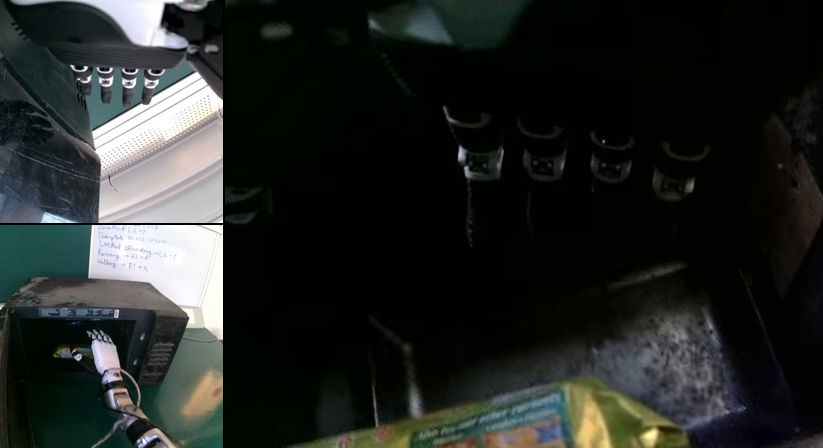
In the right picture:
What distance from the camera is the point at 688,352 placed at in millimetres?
326

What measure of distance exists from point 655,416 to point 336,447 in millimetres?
99

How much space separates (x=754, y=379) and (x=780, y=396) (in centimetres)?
2.3

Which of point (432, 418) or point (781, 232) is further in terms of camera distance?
point (781, 232)

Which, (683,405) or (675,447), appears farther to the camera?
(683,405)

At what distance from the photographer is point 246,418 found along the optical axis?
23.7 centimetres

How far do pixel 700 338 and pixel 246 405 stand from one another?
0.967 ft

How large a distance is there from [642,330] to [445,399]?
0.526 feet

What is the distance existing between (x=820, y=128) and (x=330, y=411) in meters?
0.328

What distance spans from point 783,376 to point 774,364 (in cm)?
1.0

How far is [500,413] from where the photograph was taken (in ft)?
0.434

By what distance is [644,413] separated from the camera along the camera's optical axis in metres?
0.120

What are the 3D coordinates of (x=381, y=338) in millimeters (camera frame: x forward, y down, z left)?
(386, 92, 116)

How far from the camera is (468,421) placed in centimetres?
13.4

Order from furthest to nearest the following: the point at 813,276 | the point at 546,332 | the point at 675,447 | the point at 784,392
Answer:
the point at 546,332
the point at 784,392
the point at 813,276
the point at 675,447

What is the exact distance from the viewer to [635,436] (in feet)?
0.379

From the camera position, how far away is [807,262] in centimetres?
19.3

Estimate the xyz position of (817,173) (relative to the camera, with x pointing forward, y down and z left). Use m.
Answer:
(0.158, -0.019, -0.106)

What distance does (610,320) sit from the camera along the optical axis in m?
0.355

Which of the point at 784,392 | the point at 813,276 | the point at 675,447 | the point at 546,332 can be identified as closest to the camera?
the point at 675,447

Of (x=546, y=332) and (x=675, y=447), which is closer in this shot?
(x=675, y=447)

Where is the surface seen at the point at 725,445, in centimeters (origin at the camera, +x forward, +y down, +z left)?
(28.2, 14.5, -12.8)

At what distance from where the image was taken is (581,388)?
0.427ft
